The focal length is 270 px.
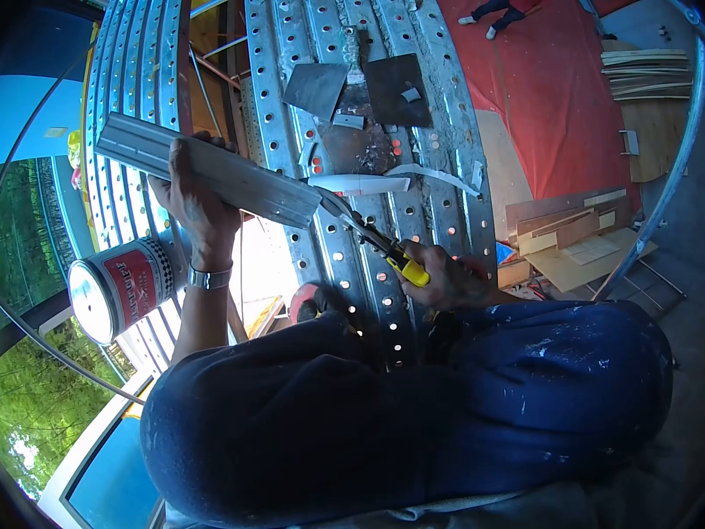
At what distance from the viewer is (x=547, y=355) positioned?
143 millimetres

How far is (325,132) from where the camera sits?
416 mm

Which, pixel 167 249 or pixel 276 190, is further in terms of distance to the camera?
pixel 167 249

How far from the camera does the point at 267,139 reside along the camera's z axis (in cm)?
42.8

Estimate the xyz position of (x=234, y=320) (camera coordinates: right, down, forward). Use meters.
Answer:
(-0.261, 0.124, 0.549)

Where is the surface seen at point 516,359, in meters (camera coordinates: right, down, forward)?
(0.126, 0.074, 0.172)

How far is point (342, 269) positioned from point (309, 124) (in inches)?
10.29

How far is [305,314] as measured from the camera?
476 millimetres

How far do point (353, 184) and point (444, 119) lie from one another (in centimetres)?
20.3

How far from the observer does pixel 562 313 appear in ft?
0.545

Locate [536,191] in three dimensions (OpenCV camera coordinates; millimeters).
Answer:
(2349, -934, 2789)

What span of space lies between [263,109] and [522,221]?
3424 millimetres

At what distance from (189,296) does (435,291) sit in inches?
10.79

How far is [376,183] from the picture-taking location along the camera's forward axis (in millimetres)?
408

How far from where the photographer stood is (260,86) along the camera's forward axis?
1.323ft

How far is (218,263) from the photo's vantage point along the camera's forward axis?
0.251m

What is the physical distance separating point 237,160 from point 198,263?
0.362ft

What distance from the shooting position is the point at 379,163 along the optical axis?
0.425m

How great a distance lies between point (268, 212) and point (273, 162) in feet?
0.721
